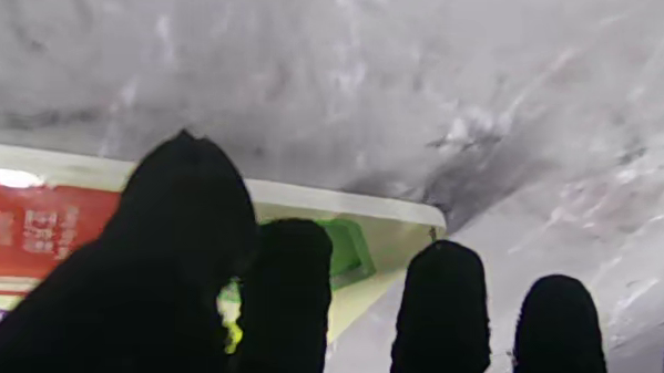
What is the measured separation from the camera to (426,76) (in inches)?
4.38

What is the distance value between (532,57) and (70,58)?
0.078 m

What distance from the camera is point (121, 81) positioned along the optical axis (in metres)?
0.102

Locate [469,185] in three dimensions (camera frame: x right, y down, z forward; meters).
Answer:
(0.033, 0.000, 0.142)

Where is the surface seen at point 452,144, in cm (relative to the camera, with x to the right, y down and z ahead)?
(2.6, -0.9, 12.9)

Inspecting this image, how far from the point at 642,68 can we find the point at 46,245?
0.127m

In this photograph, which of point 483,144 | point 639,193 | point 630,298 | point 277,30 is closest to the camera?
point 277,30

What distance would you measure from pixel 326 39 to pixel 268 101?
0.65 inches

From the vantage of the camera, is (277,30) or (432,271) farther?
(432,271)

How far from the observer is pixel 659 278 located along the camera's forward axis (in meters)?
0.205

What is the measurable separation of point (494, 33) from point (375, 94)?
0.076 feet

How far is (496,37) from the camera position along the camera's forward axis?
10.6 centimetres

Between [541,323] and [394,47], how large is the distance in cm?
7.0

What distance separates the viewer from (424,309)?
0.130m

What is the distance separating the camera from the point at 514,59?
0.111 m

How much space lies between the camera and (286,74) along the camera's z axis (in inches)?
4.15

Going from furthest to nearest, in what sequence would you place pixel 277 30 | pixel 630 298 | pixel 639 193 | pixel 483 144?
pixel 630 298, pixel 639 193, pixel 483 144, pixel 277 30

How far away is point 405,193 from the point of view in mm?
140

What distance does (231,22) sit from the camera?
0.311ft

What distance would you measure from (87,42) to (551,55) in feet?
0.258

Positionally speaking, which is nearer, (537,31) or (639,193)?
(537,31)

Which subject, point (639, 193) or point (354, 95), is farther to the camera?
point (639, 193)

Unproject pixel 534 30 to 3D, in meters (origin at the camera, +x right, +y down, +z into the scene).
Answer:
(0.035, -0.027, 0.106)
